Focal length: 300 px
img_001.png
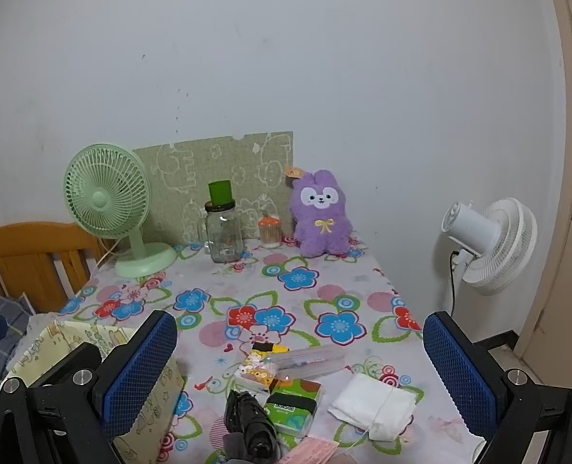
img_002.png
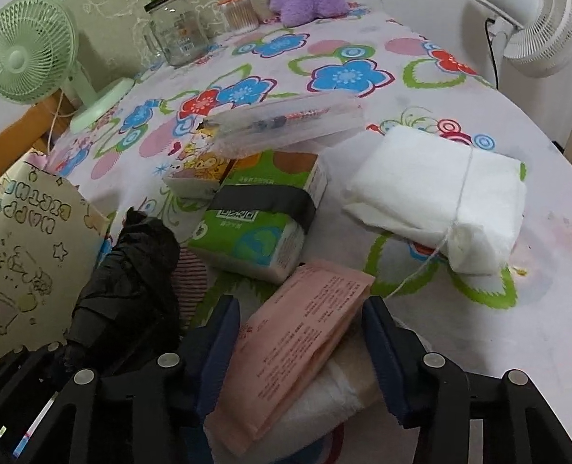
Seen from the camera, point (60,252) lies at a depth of 163mm.
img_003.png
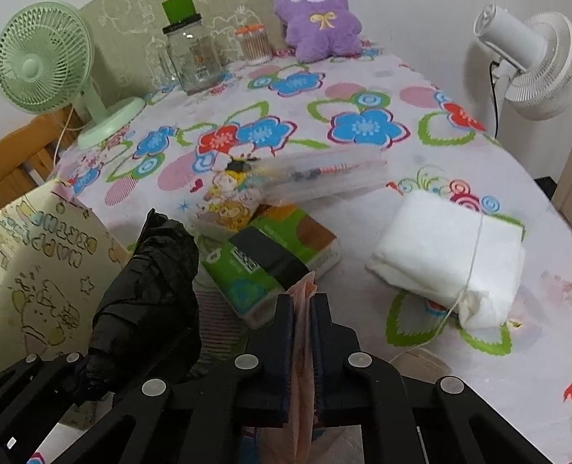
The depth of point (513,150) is 794mm.
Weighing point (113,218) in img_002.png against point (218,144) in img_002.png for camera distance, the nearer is point (218,144) in img_002.png.
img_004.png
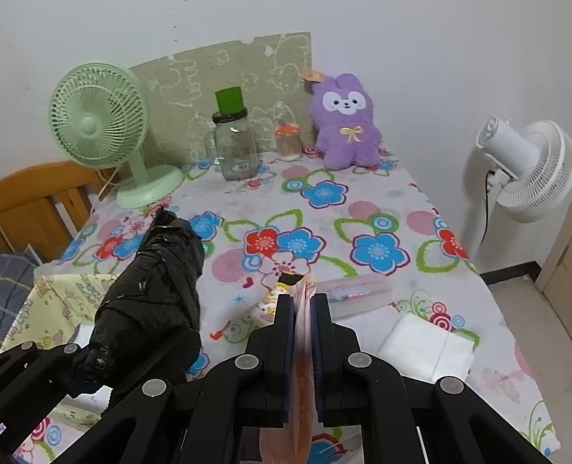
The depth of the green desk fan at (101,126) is 427mm.
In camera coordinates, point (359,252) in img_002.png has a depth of 143mm.
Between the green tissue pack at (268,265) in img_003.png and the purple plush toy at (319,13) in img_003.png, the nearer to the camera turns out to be the green tissue pack.
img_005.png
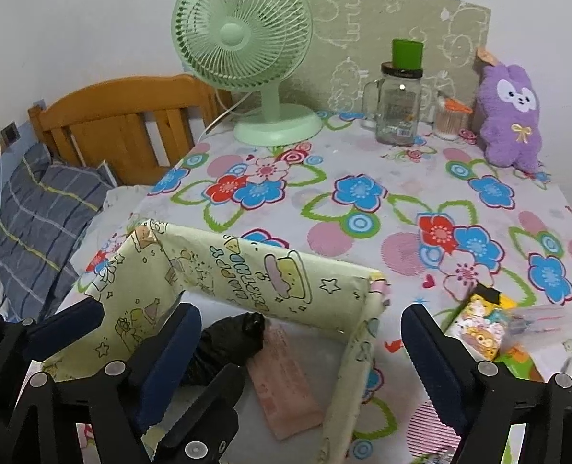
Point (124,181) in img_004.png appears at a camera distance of 702mm.
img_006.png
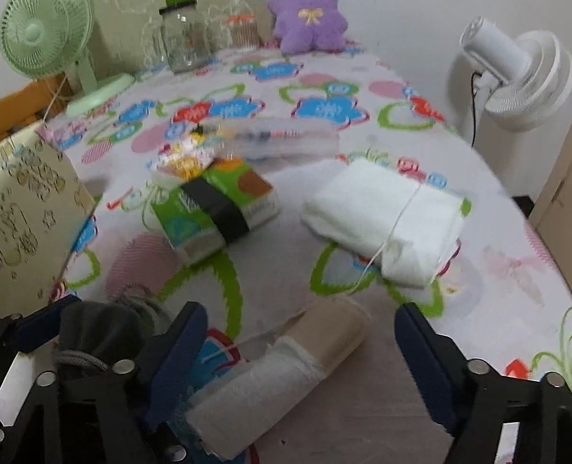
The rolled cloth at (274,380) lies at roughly 112mm from the camera.
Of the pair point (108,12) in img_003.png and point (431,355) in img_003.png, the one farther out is point (108,12) in img_003.png.
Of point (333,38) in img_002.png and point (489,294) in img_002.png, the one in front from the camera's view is point (489,294) in img_002.png.
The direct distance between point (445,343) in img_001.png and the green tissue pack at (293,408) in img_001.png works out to 258mm.
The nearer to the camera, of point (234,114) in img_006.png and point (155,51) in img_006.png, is point (234,114) in img_006.png.
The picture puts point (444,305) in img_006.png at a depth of 140mm.
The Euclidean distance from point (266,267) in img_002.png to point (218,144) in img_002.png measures 102mm.
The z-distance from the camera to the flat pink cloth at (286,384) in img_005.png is 202mm.
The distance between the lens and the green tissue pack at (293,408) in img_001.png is 287mm.
